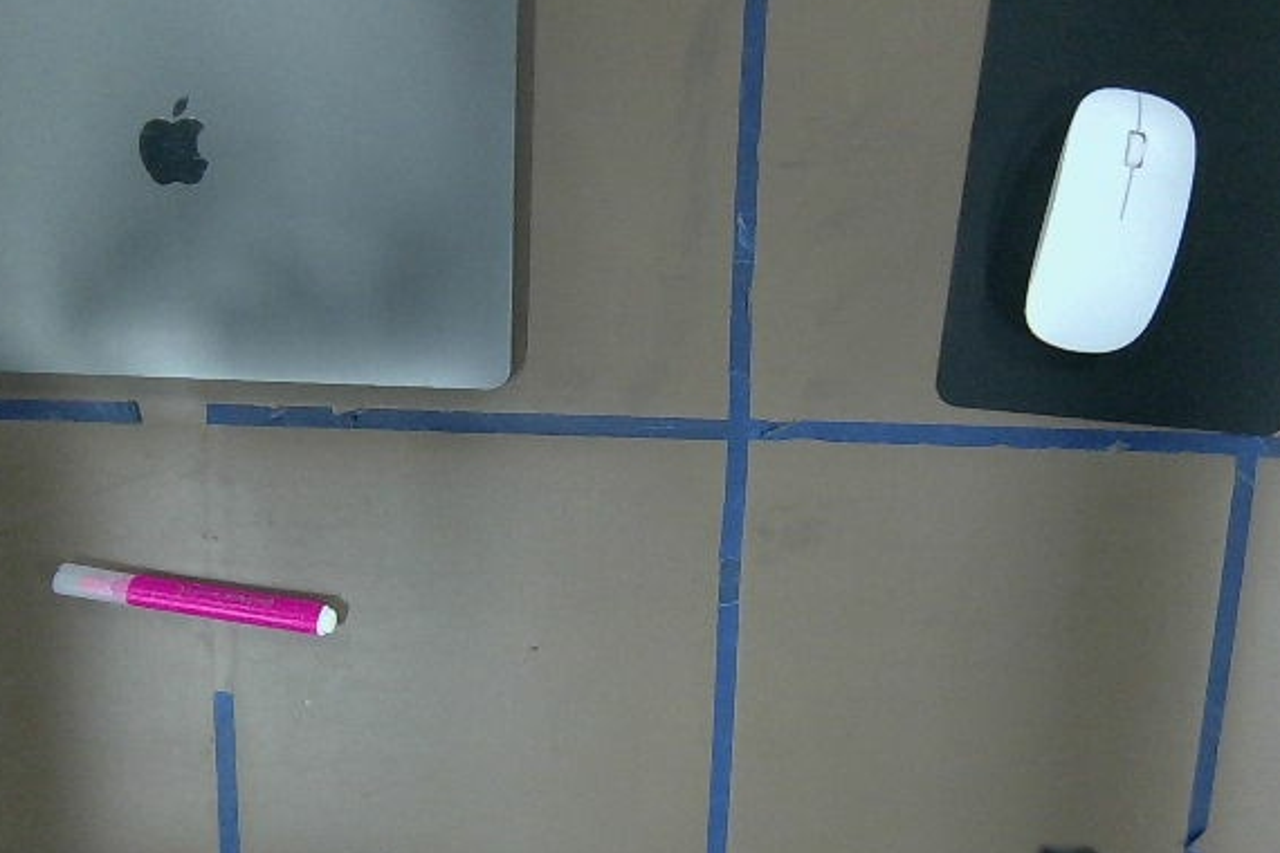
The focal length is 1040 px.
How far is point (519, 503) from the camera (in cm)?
49.5
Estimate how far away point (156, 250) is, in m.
0.469
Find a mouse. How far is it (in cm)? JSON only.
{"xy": [1112, 227], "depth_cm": 44.6}
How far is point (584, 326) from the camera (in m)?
0.480
